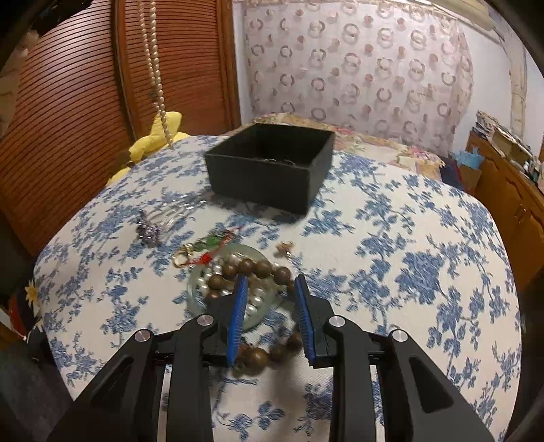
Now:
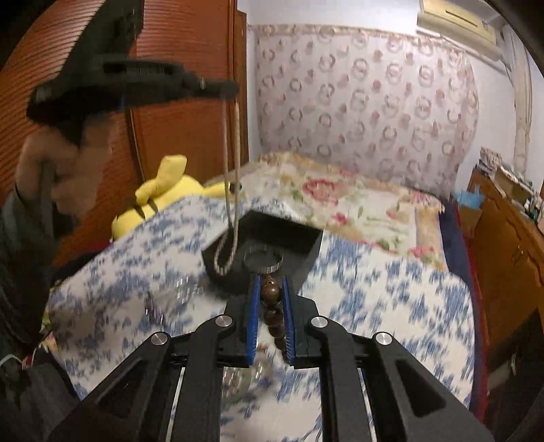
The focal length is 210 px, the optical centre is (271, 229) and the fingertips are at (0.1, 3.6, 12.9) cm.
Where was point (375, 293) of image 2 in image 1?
[399, 197]
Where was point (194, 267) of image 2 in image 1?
[195, 185]
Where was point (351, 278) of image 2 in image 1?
[371, 185]
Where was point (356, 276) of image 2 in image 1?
[376, 184]
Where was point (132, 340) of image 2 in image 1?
[119, 270]
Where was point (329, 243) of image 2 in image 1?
[340, 158]
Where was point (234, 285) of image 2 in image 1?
[241, 193]
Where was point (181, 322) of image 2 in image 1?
[179, 236]
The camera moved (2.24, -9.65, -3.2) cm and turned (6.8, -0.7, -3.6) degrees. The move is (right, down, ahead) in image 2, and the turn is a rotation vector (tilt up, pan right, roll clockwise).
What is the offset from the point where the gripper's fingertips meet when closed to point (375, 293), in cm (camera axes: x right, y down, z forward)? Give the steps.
Same point in image 1: (399, 197)
Lens distortion: too large to triangulate
Depth ≈ 27.2 cm
Right of the camera ≈ 15.3 cm
Down from the camera ≈ 9.4 cm
Offset = (right, down, depth) − fingertips = (15.3, 9.4, 27.2) − (0.1, 3.6, 12.9) = (15.2, 5.8, 14.3) cm
Would closing now pinch that exact spot? no
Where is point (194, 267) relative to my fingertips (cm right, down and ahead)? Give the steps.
Same point in image 1: (195, 185)
Lens distortion: too large to triangulate
Depth ≈ 32.3 cm
Right of the camera ≈ -12.4 cm
Down from the camera ≈ 6.2 cm
Offset = (right, down, depth) − fingertips = (-12.4, 6.2, 32.3) − (0.1, 3.6, 12.9) = (-12.5, 2.6, 19.4) cm
Would closing now pinch that exact spot? no
